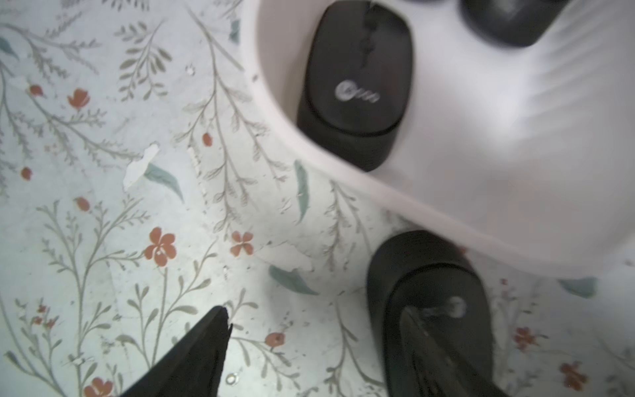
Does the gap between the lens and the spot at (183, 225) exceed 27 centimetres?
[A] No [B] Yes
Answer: A
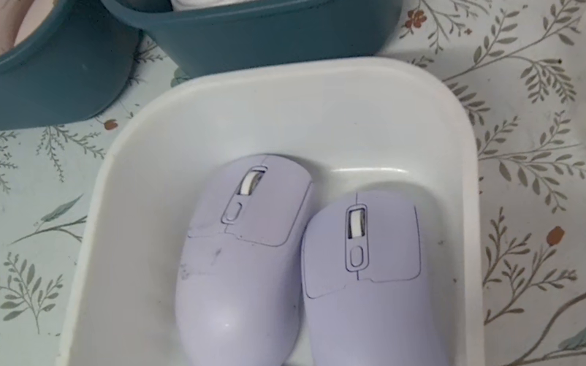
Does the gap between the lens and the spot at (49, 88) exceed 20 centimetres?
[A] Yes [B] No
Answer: A
